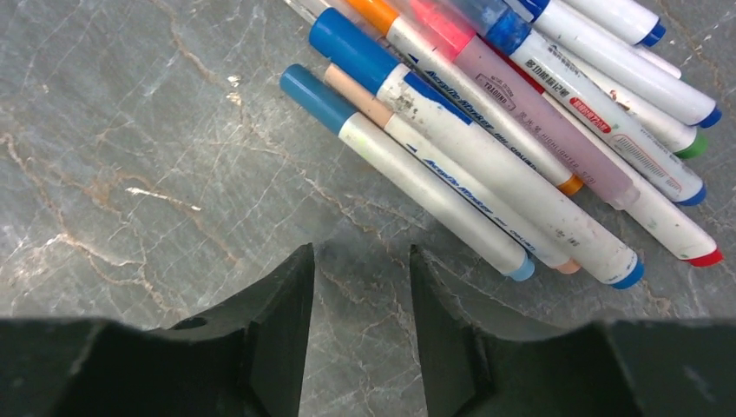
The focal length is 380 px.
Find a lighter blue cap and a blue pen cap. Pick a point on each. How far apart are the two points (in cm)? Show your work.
Lighter blue cap: pixel (629, 281), depth ≈ 13.0 cm
Blue pen cap: pixel (655, 35), depth ≈ 12.4 cm
Gap across the image ≈ 8.3 cm
Depth gap = 13.0 − 12.4 = 0.6 cm
Straight-line distance = √(gap across the image² + depth gap²) = √(8.3² + 0.6²) = 8.3 cm
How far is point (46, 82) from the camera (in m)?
0.16
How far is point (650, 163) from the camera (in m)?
0.13
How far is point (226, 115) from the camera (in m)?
0.15
